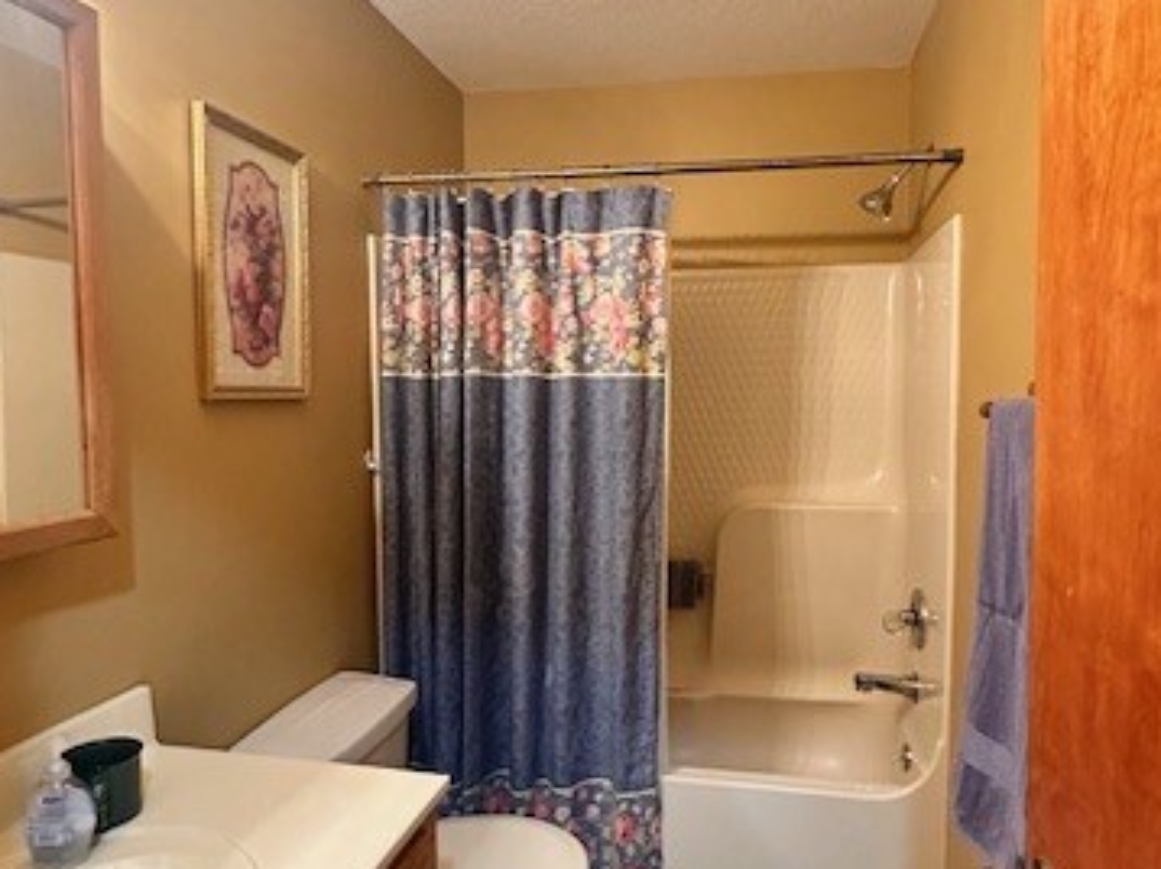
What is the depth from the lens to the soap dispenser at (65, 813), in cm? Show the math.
Edge pixels: (61, 755), (60, 868)
Real size across the view ≈ 14.4 cm
Size in pixels = √((61 − 60)² + (868 − 755)²) = 113 px
Focal length ≈ 810 px
Distance from the camera = focal length × real size ÷ size in pixels = 810 × 14.4 ÷ 113 = 103.2 cm
